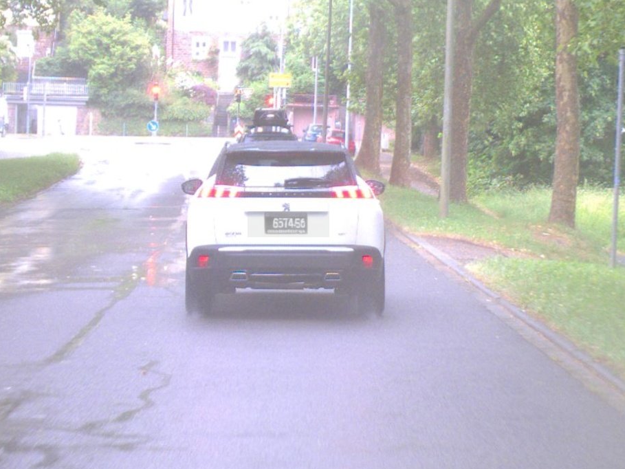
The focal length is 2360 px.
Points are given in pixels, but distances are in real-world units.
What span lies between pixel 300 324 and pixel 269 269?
24.2 inches

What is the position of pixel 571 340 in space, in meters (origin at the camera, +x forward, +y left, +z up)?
(18.35, -2.01, -0.82)

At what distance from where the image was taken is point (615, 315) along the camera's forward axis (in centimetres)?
1896

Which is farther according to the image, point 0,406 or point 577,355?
point 577,355

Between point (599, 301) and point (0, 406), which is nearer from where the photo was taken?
point (0, 406)

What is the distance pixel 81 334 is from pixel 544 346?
11.8 feet

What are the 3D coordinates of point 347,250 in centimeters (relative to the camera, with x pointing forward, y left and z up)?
(1970, -29, -13)

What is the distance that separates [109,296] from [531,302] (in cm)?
401

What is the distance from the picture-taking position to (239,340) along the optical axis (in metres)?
17.8

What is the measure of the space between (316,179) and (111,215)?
68.7 inches

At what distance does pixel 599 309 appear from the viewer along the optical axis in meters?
20.0

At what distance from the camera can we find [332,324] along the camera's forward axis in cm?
1965

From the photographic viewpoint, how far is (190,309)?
19.9m

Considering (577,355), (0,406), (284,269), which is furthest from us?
(284,269)

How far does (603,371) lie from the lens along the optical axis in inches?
620

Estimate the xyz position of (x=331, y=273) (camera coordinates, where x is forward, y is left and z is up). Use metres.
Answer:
(19.80, -0.16, -0.33)

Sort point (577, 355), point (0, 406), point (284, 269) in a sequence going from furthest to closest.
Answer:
point (284, 269)
point (577, 355)
point (0, 406)

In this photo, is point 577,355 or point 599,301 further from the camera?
point 599,301

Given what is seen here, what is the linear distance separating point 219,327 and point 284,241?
2.94ft

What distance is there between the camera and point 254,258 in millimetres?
19738

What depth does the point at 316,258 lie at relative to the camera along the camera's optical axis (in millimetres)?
19694

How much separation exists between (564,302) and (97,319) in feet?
13.9

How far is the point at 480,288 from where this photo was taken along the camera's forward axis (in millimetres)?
24566
